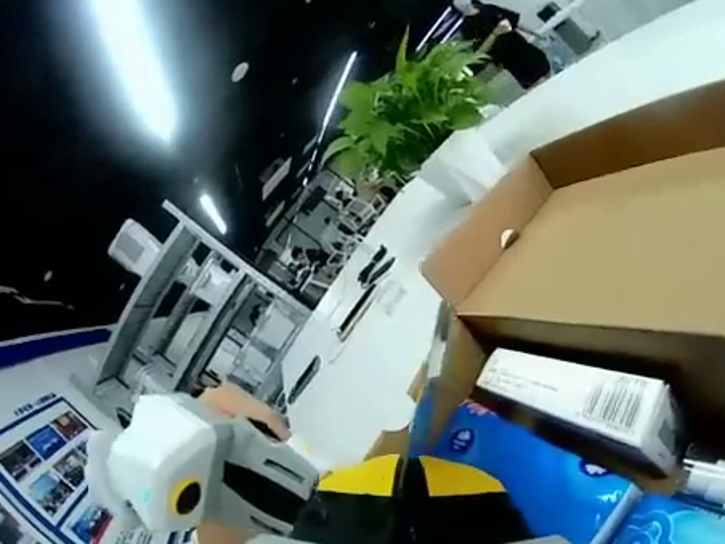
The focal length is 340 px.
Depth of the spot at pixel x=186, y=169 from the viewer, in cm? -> The camera is 316.1 cm from the spot at pixel x=186, y=169.
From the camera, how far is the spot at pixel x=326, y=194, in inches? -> The depth is 211.3 in.
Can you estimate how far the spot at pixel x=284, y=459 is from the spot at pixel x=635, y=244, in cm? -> Roughly 22.4 cm in a straight line.
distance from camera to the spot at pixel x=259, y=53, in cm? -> 269.3 cm.
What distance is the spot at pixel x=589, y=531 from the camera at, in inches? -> About 3.0 in from the camera.
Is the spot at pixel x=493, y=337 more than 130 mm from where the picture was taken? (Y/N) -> Y
